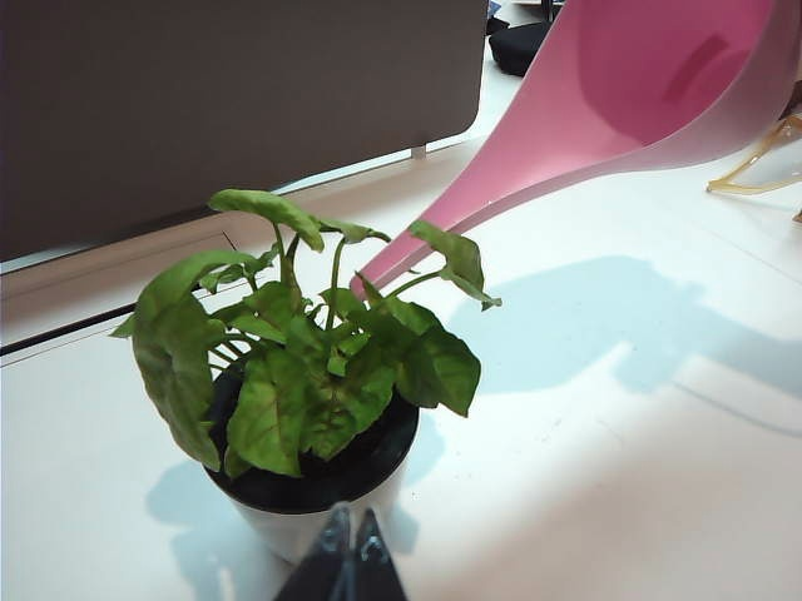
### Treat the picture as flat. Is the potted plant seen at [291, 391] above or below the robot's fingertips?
above

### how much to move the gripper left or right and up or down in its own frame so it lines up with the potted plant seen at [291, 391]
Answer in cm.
left: 4.6 cm, then down: 7.8 cm

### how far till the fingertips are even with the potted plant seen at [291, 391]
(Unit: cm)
13.7 cm

